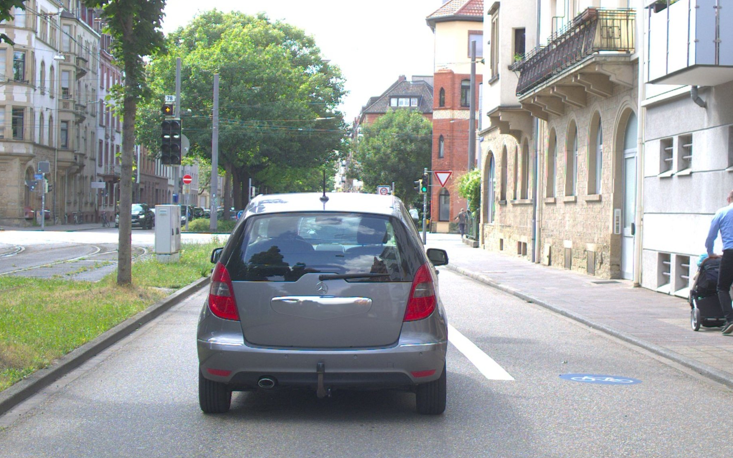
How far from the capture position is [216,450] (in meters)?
8.36

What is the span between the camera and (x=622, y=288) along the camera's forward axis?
1061 inches

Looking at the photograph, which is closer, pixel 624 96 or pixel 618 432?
pixel 618 432

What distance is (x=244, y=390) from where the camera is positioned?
29.5ft

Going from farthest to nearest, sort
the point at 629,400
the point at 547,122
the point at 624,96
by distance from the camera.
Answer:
the point at 547,122, the point at 624,96, the point at 629,400

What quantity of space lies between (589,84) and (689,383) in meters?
20.5

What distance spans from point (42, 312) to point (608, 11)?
14206 millimetres

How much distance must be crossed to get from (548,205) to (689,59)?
19.3 m

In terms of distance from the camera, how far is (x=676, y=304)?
2230 cm

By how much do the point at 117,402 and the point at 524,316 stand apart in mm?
10845

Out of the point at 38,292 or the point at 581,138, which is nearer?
the point at 38,292

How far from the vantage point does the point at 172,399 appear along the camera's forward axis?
10.6 m

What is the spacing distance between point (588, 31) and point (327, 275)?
21.7 meters

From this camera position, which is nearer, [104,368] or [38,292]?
[104,368]

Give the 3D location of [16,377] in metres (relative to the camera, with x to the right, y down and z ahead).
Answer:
(-2.84, 1.20, 11.16)

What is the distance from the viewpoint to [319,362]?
29.5 ft

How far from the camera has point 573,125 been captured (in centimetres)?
3592

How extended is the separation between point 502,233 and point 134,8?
3159 cm

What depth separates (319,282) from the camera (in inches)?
357

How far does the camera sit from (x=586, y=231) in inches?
1325

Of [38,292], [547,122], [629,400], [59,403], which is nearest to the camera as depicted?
[59,403]

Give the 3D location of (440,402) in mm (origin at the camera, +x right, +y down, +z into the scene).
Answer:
(502, 1170, 9349)

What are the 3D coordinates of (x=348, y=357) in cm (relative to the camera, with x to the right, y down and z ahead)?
(-12, 85, 910)
